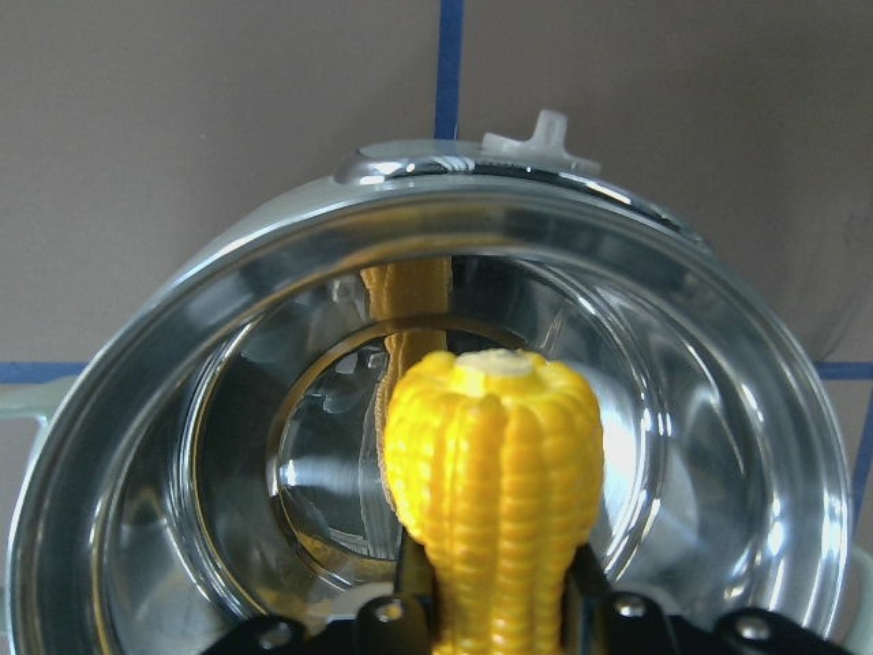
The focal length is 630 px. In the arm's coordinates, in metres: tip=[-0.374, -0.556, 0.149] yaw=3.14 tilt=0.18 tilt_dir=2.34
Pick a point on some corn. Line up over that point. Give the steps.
Corn: pixel (495, 433)
Where the gripper would land: (489, 556)
Offset right in the picture ≈ -0.004 m
Offset up in the picture ≈ 0.045 m
Picture right, in the arm's axes = (cos(yaw), sin(yaw)) = (cos(3.14), sin(3.14)) = (-1.000, 0.002)
Picture up, in the arm's axes = (-sin(yaw), cos(yaw)) = (-0.002, -1.000)
Move = offset right × picture right + offset up × picture up = -0.004 × (-1.000, 0.002) + 0.045 × (-0.002, -1.000) = (0.004, -0.045) m
New position = tip + move = (-0.374, -0.556) + (0.004, -0.045) = (-0.370, -0.601) m
Distance to move = √(0.004² + (-0.045)²) = 0.045 m
Already lined up (within 0.02 m)? 0.045 ≥ 0.02, so no
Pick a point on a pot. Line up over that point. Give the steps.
Pot: pixel (201, 494)
Where the gripper would land: (489, 556)
Offset right in the picture ≈ -0.094 m
Offset up in the picture ≈ -0.023 m, ignoring height (the point only appears above the landing spot because of the viewpoint)
Picture right, in the arm's axes = (cos(yaw), sin(yaw)) = (cos(3.14), sin(3.14)) = (-1.000, 0.002)
Picture up, in the arm's axes = (-sin(yaw), cos(yaw)) = (-0.002, -1.000)
Move = offset right × picture right + offset up × picture up = -0.094 × (-1.000, 0.002) + (-0.023) × (-0.002, -1.000) = (0.094, 0.023) m
New position = tip + move = (-0.374, -0.556) + (0.094, 0.023) = (-0.280, -0.533) m
Distance to move = √(0.094² + 0.023²) = 0.097 m
Already lined up (within 0.02 m)? 0.097 ≥ 0.02, so no
